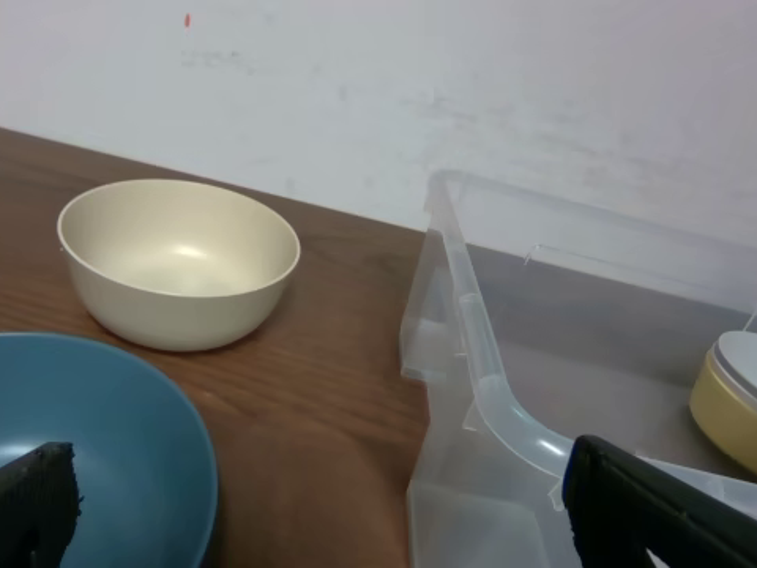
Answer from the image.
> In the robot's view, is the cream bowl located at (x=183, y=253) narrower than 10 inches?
Yes.
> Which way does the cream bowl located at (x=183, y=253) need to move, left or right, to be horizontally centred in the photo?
Right.
